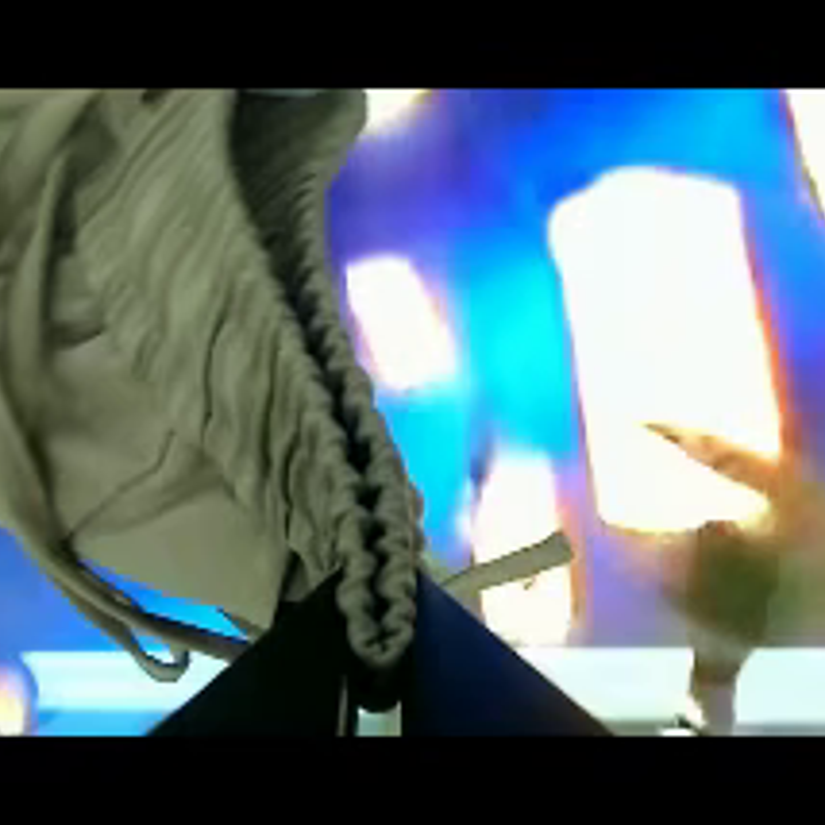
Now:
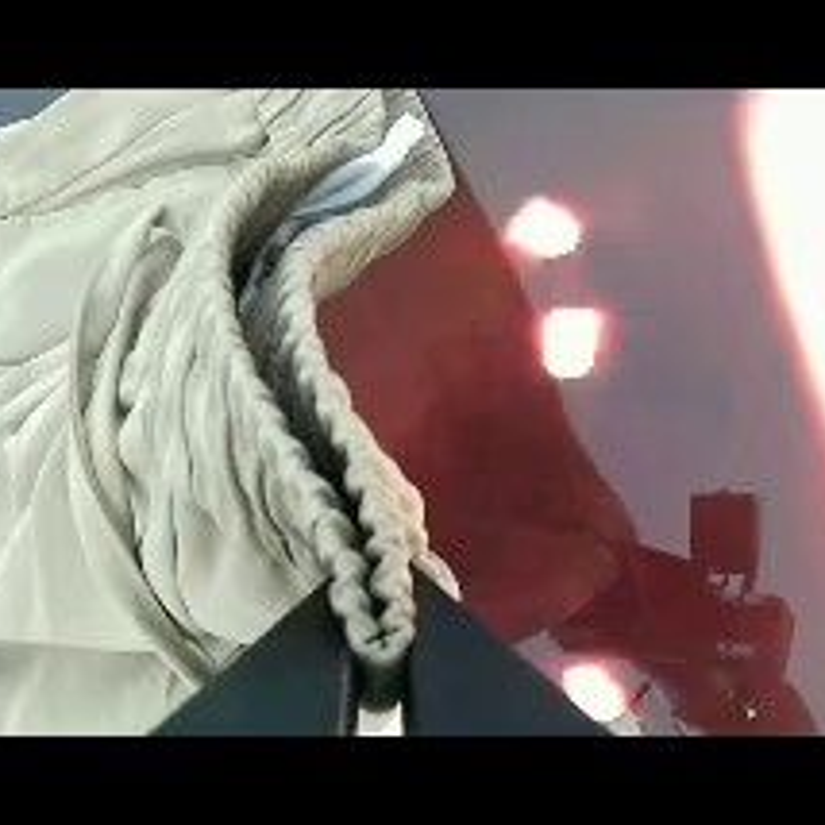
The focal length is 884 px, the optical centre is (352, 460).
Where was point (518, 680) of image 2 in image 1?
on the gripper
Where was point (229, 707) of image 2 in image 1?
on the gripper
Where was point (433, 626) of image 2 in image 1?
on the gripper
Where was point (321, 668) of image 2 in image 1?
on the gripper
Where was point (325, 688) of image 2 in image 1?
on the gripper
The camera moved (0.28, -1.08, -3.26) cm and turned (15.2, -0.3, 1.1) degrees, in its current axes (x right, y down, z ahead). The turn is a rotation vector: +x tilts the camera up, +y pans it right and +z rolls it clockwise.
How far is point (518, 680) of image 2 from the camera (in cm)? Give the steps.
Match in image 1: it moves with the camera, so can't triangulate
Estimated depth ≈ 11.7 cm
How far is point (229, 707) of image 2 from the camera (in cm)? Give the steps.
Match in image 1: it moves with the camera, so can't triangulate
Estimated depth ≈ 10.8 cm
